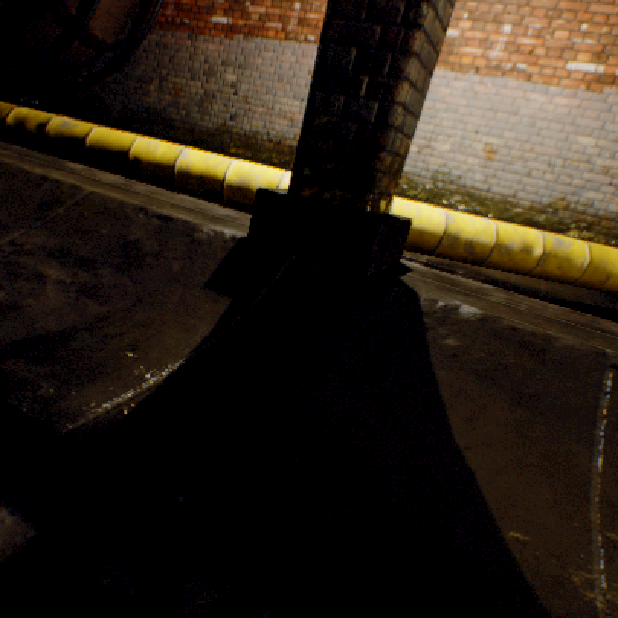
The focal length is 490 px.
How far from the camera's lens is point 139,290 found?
1.99 m

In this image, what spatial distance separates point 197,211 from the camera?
9.13 ft

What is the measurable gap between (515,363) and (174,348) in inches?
47.4

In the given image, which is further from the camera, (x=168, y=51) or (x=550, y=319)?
(x=168, y=51)

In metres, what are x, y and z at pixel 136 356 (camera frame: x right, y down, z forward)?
(-0.59, 0.16, 1.59)

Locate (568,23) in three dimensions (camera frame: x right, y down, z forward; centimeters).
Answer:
(289, -320, 607)

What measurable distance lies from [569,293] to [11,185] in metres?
5.43

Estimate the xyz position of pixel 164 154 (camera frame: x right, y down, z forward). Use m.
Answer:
(-1.35, -1.40, 4.48)

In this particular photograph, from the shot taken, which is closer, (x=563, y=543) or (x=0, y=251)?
(x=563, y=543)

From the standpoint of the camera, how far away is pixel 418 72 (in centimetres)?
223

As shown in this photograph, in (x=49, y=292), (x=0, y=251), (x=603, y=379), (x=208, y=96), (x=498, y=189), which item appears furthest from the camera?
(x=208, y=96)

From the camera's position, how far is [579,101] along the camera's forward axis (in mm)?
6196

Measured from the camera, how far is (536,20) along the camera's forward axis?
243 inches

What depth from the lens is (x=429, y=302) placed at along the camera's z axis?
2.01 meters

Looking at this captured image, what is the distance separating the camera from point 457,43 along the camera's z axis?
6540 mm

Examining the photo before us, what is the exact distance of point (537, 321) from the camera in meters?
2.11

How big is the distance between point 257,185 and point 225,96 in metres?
4.28

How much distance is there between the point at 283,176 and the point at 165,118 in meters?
5.01

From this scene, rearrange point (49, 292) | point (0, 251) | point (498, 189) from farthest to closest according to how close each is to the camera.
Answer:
point (498, 189)
point (0, 251)
point (49, 292)

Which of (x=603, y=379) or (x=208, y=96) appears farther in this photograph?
(x=208, y=96)

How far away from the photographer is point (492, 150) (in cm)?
662

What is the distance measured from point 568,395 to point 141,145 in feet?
13.6

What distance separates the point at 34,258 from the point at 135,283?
519 millimetres
